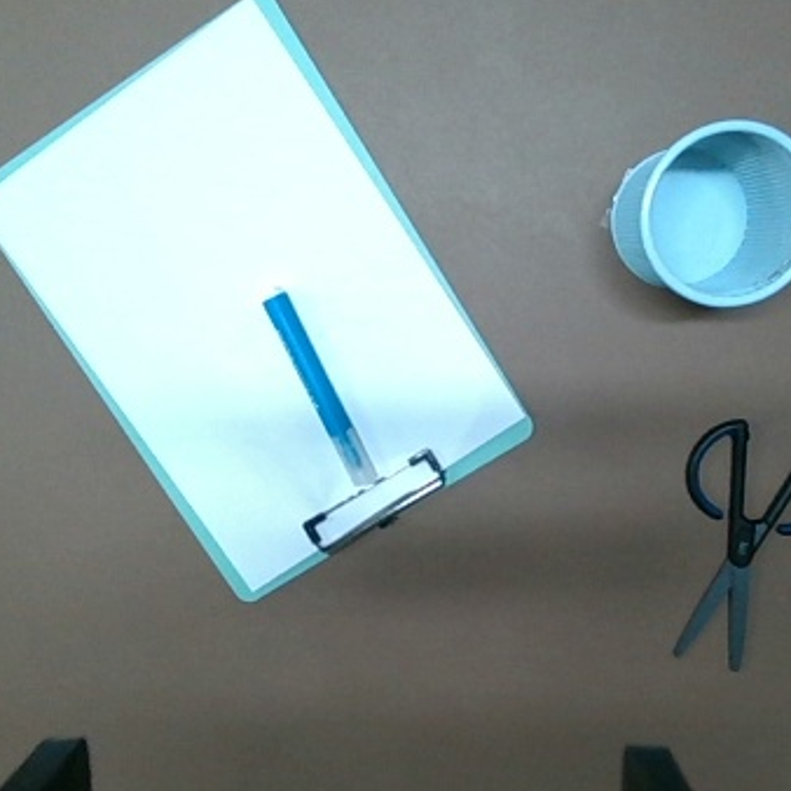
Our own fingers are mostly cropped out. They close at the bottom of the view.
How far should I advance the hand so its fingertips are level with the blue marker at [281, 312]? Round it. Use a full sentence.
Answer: The remaining forward travel before the fingers are even with the blue marker is 39 cm.
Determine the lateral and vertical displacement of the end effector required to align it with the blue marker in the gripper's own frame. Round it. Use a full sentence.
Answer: The sideways and vertical offset from the gripper's axis to the blue marker is 7 cm left and 9 cm up.
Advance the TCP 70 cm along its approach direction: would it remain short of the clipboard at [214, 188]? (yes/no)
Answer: no
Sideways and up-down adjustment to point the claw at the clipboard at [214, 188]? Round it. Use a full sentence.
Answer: Aligning the claw with the clipboard at [214, 188] in the gripper's frame takes 11 cm left and 17 cm up.
